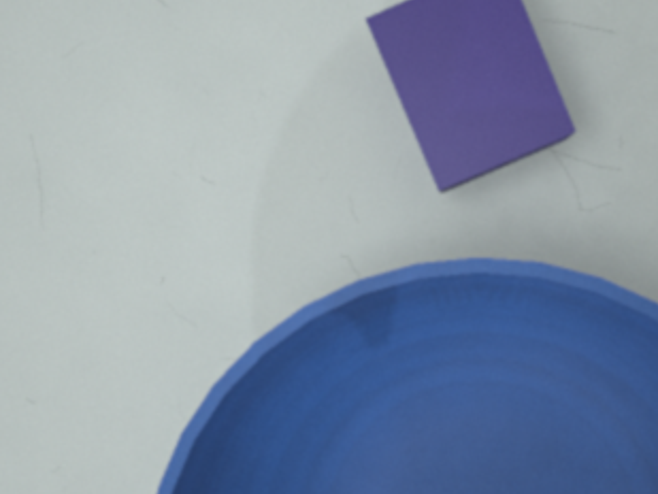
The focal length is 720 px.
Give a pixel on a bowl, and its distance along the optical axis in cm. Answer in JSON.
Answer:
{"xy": [484, 475], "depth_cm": 17.0}

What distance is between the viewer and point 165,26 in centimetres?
18.5

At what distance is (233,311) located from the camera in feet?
0.61

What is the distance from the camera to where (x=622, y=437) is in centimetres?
16.1

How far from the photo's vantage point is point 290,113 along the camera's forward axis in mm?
180

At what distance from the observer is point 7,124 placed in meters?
0.20

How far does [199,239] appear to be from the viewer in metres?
0.19

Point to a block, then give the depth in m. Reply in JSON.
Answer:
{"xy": [471, 75], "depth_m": 0.153}
